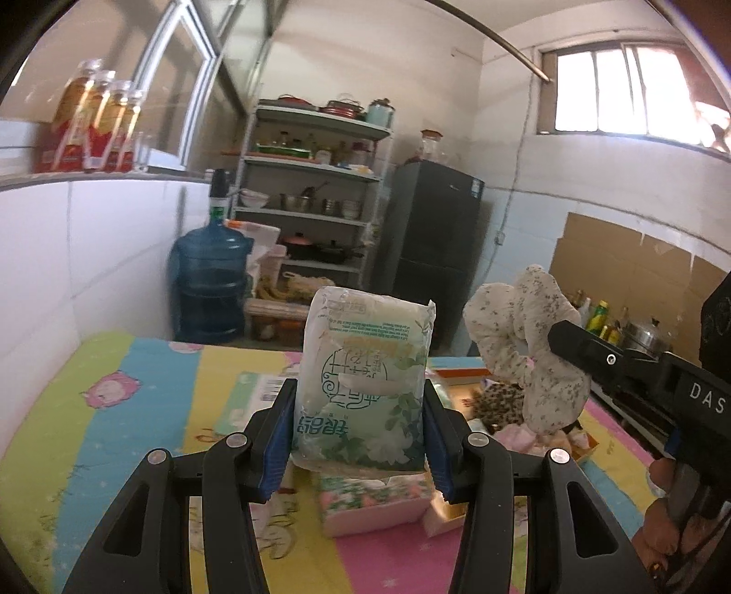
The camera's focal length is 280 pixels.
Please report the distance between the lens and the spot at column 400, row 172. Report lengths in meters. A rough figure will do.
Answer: 2.02 meters.
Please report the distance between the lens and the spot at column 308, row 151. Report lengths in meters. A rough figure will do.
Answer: 1.65 meters.
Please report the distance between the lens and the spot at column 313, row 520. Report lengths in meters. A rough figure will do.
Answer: 0.19 meters.
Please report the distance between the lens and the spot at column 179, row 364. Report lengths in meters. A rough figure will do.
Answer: 0.33 meters.
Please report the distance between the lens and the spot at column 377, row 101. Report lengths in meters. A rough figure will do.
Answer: 1.62 meters.
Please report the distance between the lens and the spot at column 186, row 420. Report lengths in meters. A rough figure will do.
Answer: 0.25 meters.
